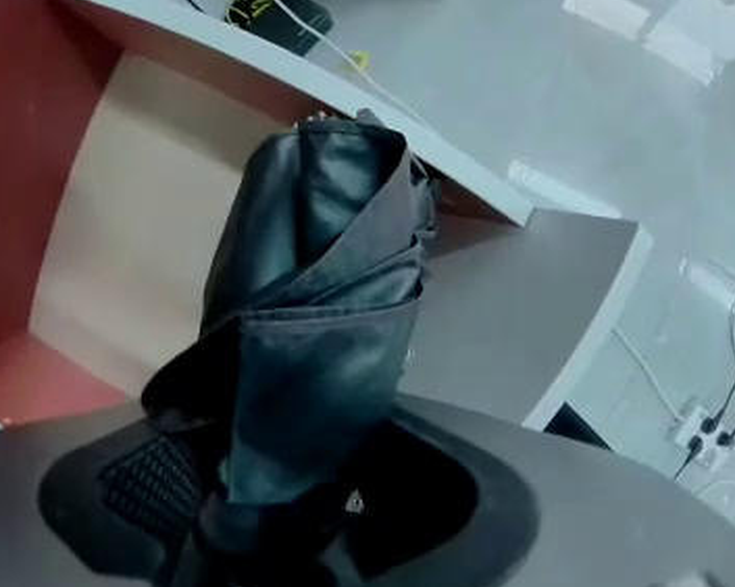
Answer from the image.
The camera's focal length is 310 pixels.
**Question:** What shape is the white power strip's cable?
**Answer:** Long, thin and slightly curved

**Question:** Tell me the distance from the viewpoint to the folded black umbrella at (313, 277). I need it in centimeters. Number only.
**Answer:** 7.4

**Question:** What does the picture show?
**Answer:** A folded dark umbrella is held in a black gripper above a curved grey and red piece of furniture, with cables and a power strip on a shiny floor.

